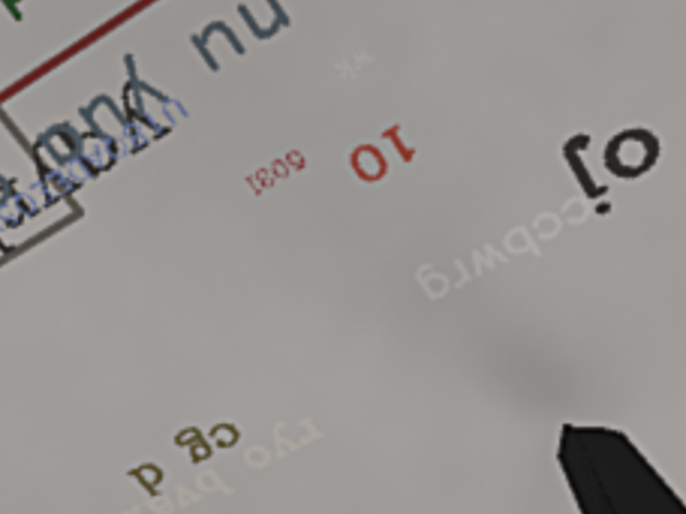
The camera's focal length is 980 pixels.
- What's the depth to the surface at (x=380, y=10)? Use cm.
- 9.9cm
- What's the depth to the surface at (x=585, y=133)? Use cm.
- 10.8cm
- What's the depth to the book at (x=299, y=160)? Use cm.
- 10.7cm
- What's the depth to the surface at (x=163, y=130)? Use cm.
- 10.3cm
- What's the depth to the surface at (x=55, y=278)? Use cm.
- 11.1cm
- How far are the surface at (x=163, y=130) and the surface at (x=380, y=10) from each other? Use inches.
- 1.0in
